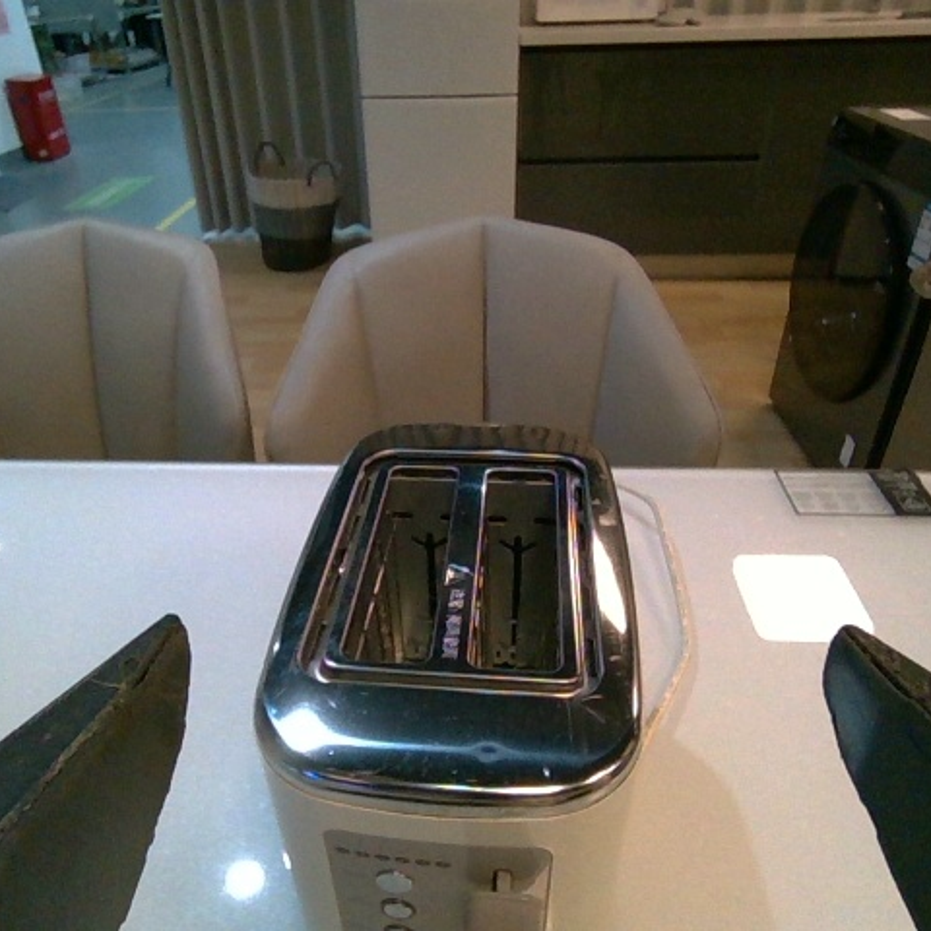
Q1. I'm about to grab the white card. How wide is it in cm? A rough figure will do.
A1. Roughly 9 centimetres.

Q2. camera to the toaster distance pls
[cm] A rough figure will do.
A2. Roughly 31 centimetres.

Q3. Give me the depth of the white card. [cm] A rough figure will do.
A3. Roughly 61 centimetres.

Q4. Based on this photo, what's the distance between the white card located at (802, 592) and the toaster located at (452, 662) in cm? A rough figure will do.
A4. Roughly 42 centimetres.

